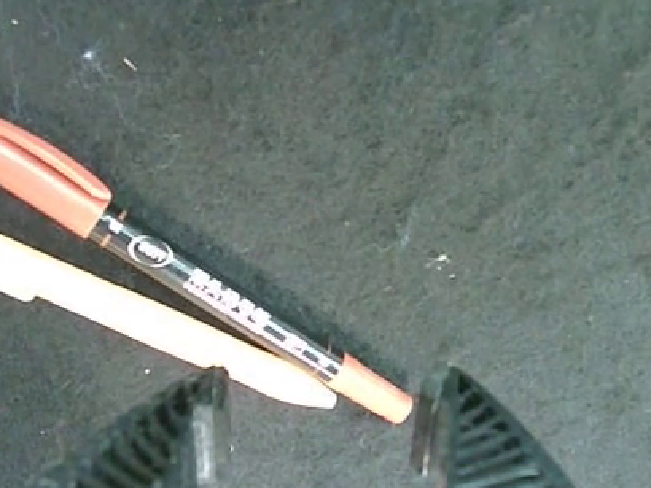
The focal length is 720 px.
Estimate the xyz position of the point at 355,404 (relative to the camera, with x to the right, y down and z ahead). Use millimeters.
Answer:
(9, 48, 211)

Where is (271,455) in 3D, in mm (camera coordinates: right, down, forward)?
(-16, 63, 211)

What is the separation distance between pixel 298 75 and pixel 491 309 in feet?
0.28

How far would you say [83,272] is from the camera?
0.19 meters

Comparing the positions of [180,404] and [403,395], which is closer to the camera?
[180,404]

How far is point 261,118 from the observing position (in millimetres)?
187

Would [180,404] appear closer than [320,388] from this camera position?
Yes

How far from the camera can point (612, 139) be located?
0.20 meters

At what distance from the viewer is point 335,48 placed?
0.19m

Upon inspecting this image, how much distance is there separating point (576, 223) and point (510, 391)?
53 mm

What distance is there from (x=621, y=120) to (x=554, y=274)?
4.5cm

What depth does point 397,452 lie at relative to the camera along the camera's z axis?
21.7cm

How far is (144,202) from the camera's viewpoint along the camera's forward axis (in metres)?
0.19

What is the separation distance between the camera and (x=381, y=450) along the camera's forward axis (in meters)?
0.22

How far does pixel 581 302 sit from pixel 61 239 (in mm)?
147

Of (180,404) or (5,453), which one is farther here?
(5,453)

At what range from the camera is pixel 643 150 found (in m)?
0.20

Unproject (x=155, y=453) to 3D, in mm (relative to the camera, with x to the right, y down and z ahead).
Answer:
(-26, 32, 106)

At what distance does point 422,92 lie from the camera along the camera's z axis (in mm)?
192

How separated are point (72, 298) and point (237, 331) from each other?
4.6cm

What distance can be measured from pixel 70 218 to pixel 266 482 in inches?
3.86
